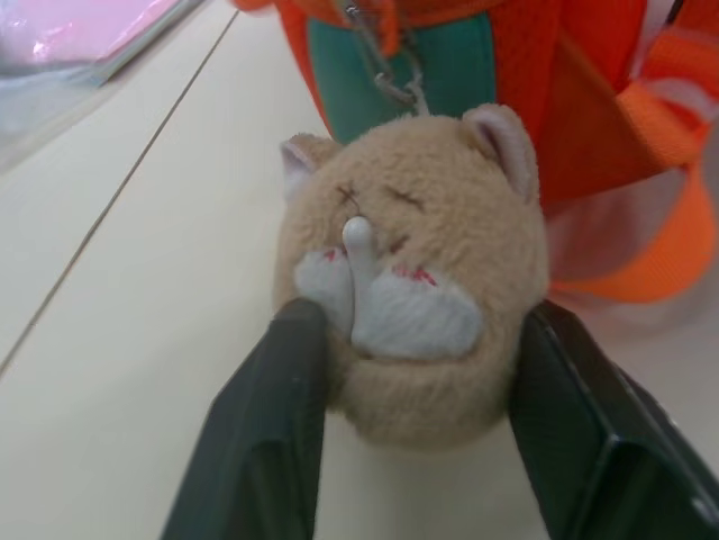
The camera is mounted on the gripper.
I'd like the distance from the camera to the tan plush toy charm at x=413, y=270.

7.9 cm.

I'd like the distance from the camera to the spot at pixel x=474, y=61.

9.8 cm.

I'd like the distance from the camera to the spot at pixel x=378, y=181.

8.6 cm.

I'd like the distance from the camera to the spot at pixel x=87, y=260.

20.7 cm.

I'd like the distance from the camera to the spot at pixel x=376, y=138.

9.2 cm.

